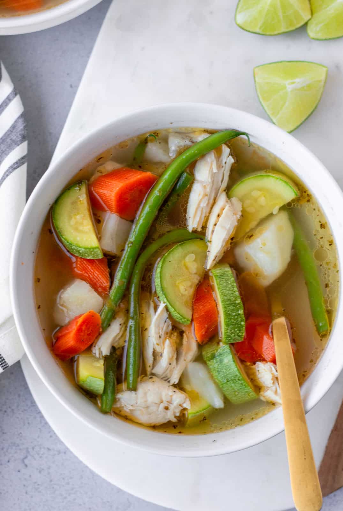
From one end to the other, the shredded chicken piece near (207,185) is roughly 47 mm.
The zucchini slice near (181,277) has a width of 23 mm.
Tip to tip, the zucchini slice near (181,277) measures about 41 mm.
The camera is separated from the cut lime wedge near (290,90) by 407 mm.
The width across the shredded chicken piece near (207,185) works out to 15 mm.
